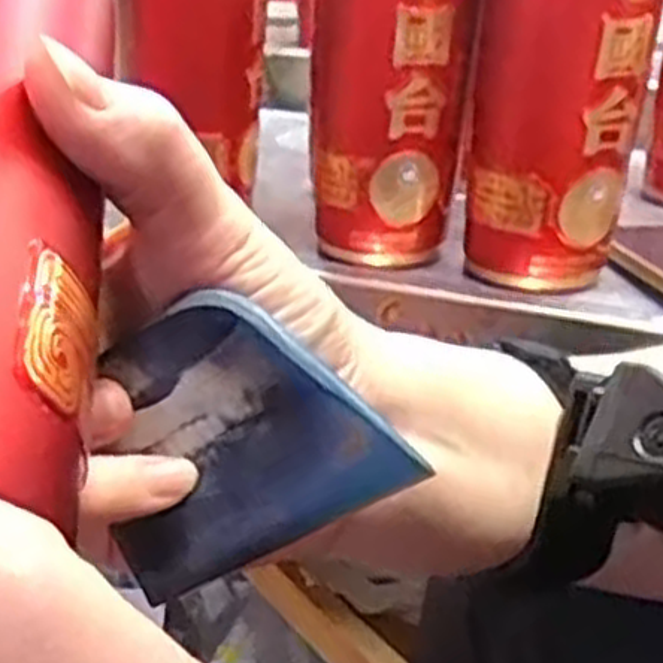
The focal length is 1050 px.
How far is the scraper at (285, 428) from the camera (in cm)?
23.7
